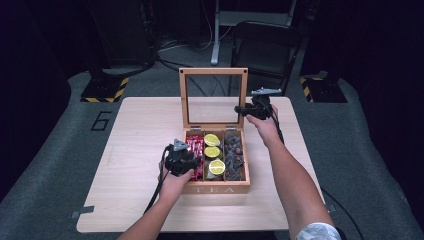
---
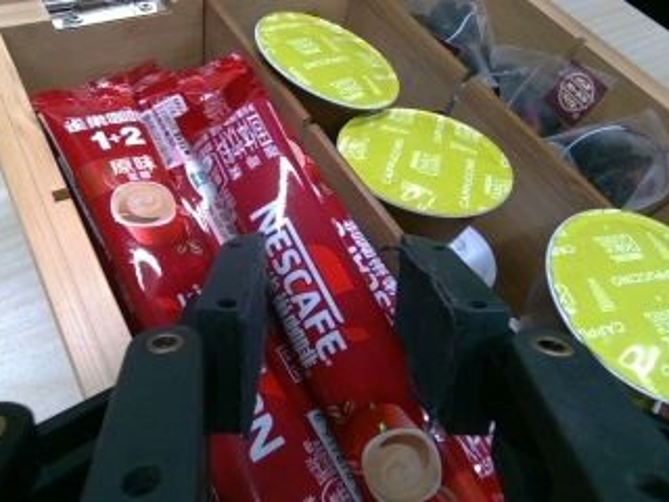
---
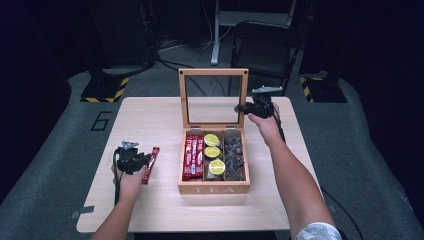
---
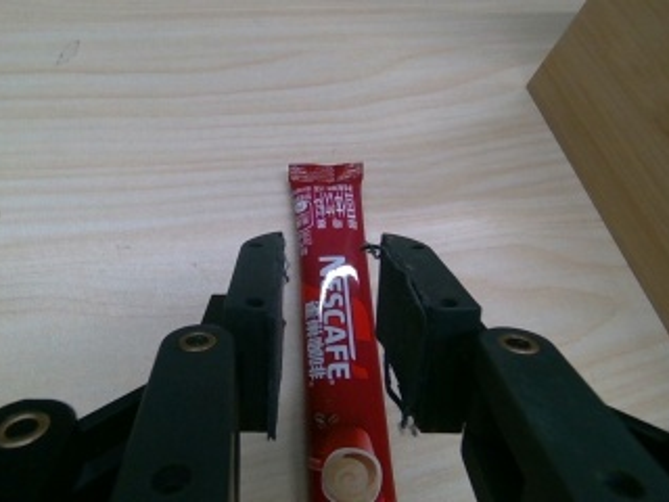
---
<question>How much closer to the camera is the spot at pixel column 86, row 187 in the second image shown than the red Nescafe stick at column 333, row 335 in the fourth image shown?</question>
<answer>3.1 cm</answer>
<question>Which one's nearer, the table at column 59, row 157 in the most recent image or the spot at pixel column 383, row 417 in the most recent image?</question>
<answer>the spot at pixel column 383, row 417 in the most recent image</answer>
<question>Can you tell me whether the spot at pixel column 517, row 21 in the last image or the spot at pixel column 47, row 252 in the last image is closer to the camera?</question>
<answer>the spot at pixel column 47, row 252 in the last image</answer>
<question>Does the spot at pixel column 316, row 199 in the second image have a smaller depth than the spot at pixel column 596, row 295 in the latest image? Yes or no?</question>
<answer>yes</answer>
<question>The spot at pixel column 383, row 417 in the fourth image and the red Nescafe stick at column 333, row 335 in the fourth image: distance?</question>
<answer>~2.7 cm</answer>
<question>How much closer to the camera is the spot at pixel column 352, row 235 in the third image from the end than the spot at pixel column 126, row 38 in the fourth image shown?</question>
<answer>7.5 cm</answer>
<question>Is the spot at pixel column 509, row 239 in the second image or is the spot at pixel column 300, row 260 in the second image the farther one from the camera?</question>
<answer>the spot at pixel column 509, row 239 in the second image</answer>
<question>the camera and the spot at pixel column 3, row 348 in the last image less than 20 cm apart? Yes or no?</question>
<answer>yes</answer>
